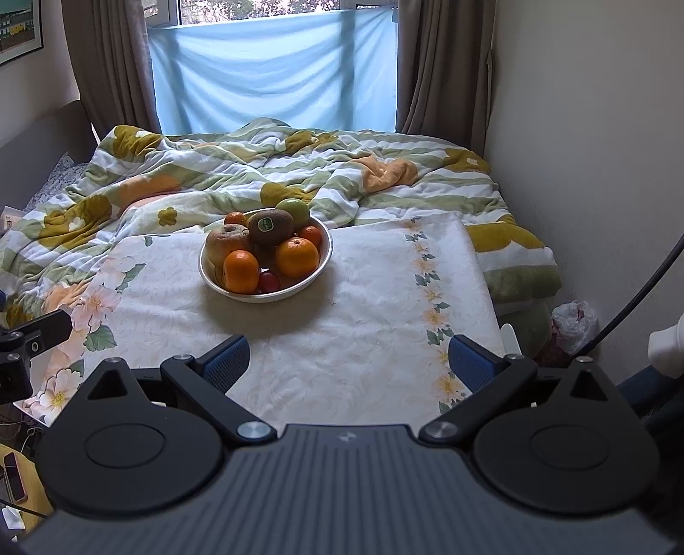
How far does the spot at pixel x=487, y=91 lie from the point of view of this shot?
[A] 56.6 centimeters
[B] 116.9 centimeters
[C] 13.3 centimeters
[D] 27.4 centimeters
[B] 116.9 centimeters
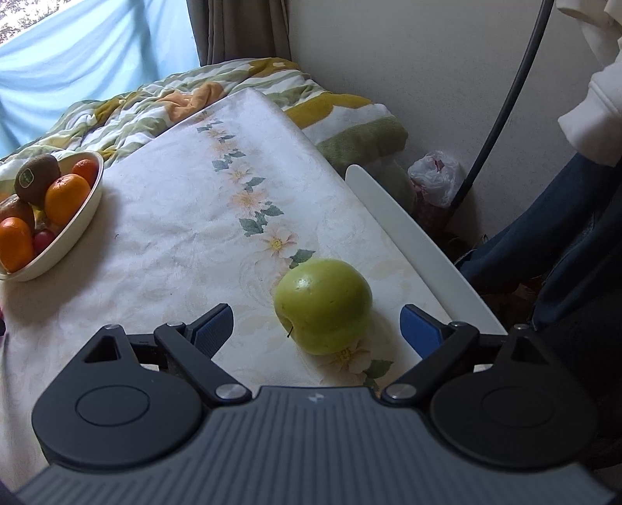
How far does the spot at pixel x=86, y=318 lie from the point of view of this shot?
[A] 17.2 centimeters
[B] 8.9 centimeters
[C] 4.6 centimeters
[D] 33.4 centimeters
[A] 17.2 centimeters
